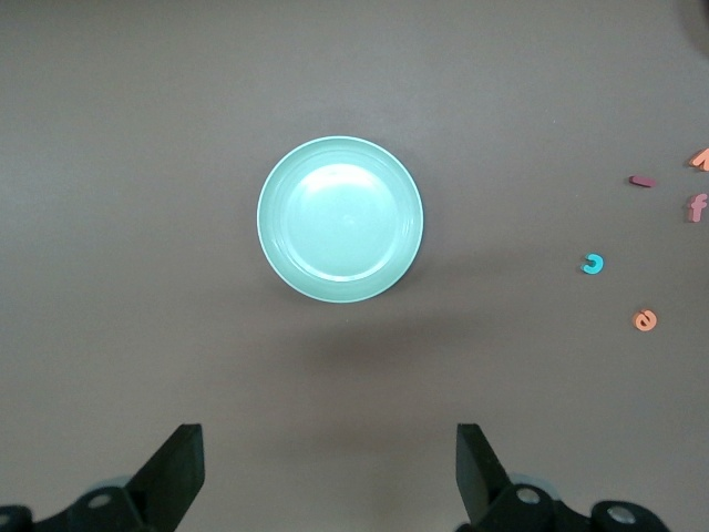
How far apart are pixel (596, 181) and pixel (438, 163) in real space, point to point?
It comes to 0.19 meters.

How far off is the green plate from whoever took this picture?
Roughly 0.52 meters.

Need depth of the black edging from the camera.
The camera can't see the black edging from here.

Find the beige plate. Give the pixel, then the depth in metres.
I can't see the beige plate here.

